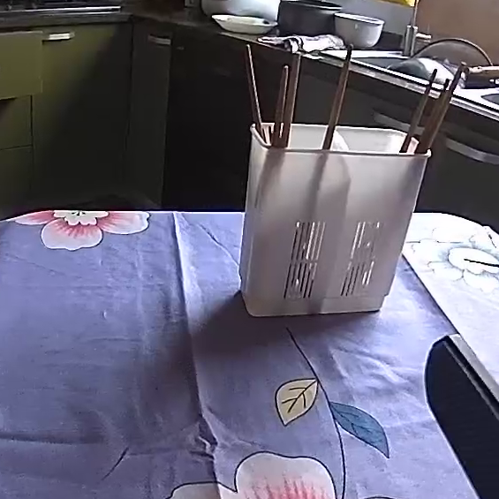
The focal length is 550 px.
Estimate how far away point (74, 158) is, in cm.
208.5
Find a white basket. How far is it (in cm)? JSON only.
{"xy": [326, 216], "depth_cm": 43.1}
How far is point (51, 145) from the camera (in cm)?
200.3
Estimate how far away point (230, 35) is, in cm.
154.1
